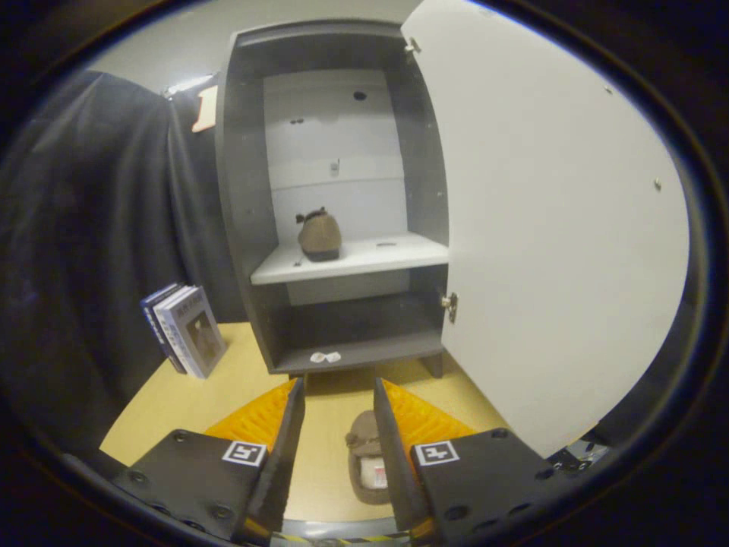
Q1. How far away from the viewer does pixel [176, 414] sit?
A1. 35.0 cm

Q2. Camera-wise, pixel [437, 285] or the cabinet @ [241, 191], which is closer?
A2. the cabinet @ [241, 191]

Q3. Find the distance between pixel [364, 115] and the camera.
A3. 53.3 cm

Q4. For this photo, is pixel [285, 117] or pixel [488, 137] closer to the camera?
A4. pixel [488, 137]

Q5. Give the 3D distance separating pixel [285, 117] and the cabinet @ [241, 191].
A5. 35.0 cm

